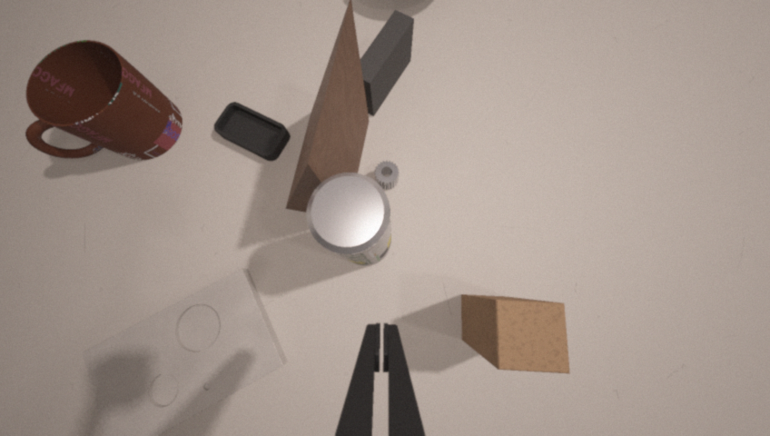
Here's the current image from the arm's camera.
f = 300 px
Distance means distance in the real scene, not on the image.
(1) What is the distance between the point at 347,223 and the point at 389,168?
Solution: 5.6 inches
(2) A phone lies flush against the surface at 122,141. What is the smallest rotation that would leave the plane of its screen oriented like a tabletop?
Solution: 87°
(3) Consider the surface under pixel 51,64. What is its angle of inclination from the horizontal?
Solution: 90°
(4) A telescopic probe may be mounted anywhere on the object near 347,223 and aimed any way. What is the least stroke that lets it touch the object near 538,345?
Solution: 3.3 inches
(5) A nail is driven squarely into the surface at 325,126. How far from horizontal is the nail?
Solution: 0°
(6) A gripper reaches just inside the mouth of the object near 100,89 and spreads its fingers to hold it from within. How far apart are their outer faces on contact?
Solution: 3.4 inches
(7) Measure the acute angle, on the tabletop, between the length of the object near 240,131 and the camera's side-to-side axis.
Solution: 27°
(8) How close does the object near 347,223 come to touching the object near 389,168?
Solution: 1.3 inches
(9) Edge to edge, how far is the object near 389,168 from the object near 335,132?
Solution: 0.8 inches
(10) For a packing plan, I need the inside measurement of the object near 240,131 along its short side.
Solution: 1.3 inches
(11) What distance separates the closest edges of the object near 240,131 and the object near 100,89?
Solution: 1.8 inches
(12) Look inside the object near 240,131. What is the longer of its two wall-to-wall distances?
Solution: 2.8 inches
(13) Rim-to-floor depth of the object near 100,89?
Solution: 3.0 inches
